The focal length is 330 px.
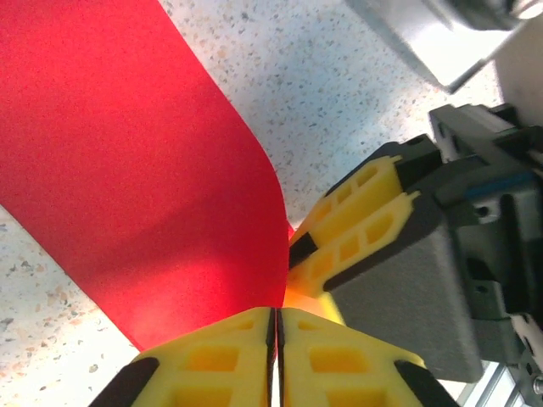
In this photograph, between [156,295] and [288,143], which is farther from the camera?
[288,143]

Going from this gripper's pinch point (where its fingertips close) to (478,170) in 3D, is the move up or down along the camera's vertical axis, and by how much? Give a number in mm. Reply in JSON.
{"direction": "up", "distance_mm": 43}

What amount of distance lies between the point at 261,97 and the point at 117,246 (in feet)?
0.339

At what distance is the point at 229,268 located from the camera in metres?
0.162

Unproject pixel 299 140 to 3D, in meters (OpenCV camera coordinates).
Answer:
(0.016, -0.035, 0.187)

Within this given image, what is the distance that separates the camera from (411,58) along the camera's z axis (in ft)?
0.279

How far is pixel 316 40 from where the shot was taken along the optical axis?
0.196 metres

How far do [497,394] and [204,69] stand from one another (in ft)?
1.042

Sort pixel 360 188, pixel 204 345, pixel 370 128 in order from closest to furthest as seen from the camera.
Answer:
1. pixel 204 345
2. pixel 360 188
3. pixel 370 128

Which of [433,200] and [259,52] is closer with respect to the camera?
[433,200]

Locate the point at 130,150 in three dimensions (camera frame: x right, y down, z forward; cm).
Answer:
(-6.2, -2.3, 14.5)

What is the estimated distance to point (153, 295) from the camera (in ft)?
0.477

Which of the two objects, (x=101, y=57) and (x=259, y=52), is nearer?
(x=101, y=57)

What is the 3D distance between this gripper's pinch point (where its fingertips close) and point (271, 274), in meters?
0.078

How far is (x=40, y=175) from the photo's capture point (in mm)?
129

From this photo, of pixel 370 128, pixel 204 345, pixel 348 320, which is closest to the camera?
pixel 204 345

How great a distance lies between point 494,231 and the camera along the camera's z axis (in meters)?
0.090

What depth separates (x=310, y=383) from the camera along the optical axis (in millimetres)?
56

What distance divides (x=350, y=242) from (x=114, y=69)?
12.4 cm

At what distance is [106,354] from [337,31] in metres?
0.213

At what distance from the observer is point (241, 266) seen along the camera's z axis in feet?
0.540

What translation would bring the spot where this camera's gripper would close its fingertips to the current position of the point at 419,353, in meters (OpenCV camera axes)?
(0.044, 0.011, 0.006)

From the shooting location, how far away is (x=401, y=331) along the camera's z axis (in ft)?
0.318

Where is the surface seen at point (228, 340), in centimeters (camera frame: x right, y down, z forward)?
(-0.9, 2.9, 7.0)

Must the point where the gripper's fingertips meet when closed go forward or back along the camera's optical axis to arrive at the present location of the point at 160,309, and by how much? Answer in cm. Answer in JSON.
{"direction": "forward", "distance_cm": 5.4}

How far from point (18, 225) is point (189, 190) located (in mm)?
67

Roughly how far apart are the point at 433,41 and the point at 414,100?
0.568ft
